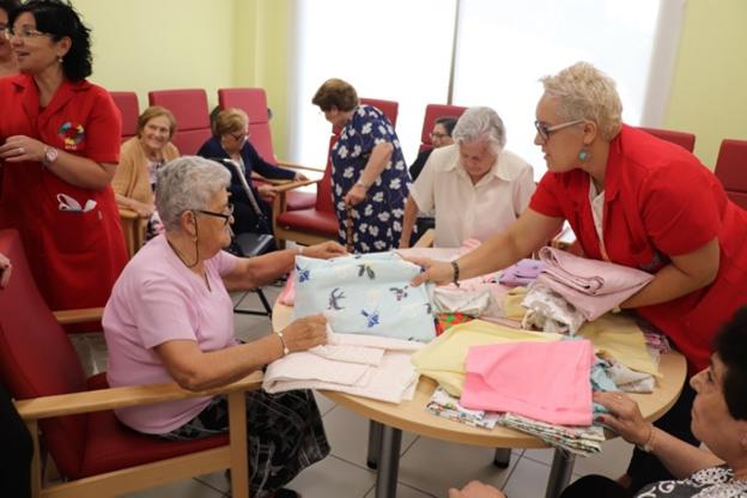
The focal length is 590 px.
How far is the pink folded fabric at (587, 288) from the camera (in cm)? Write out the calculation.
Endpoints: (539, 251), (651, 280)
True span ≈ 28.7 cm
Span in pixels = sqrt((651 - 539)^2 + (280 - 251)^2) = 116 px
Depth = focal length * true span / span in pixels = 590 * 28.7 / 116 = 146.0 cm
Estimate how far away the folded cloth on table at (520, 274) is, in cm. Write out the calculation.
Endpoints: (500, 284), (540, 261)
True span ≈ 14.5 cm
Span in pixels = sqrt((540 - 500)^2 + (284 - 261)^2) = 46 px
Depth = focal length * true span / span in pixels = 590 * 14.5 / 46 = 186.0 cm
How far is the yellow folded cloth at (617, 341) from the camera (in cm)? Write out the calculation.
Endpoints: (577, 331), (658, 369)
True span ≈ 22.2 cm
Span in pixels = sqrt((658 - 577)^2 + (369 - 331)^2) = 89 px
Depth = focal length * true span / span in pixels = 590 * 22.2 / 89 = 147.2 cm
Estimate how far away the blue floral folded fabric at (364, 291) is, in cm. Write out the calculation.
Endpoints: (294, 297), (432, 297)
True span ≈ 35.0 cm
Span in pixels = 432 - 294 = 138 px
Depth = focal length * true span / span in pixels = 590 * 35.0 / 138 = 149.6 cm
